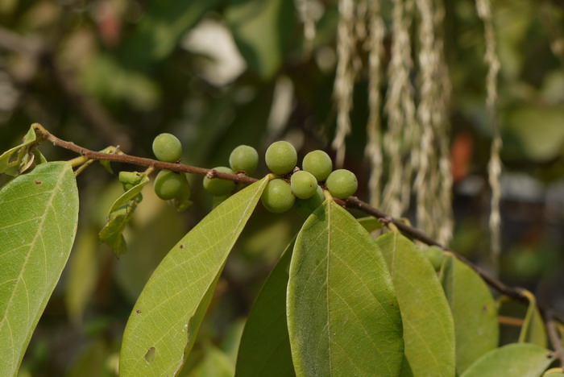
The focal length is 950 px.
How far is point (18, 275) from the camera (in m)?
0.215
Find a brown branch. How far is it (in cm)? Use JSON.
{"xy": [135, 159], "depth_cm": 22.2}
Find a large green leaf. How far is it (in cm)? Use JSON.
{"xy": [341, 300], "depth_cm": 21.8}
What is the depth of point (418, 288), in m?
0.238
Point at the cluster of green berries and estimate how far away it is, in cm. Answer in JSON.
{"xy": [249, 163], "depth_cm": 24.1}
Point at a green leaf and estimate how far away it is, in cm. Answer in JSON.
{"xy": [470, 311], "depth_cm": 25.9}
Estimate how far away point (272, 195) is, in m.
0.227
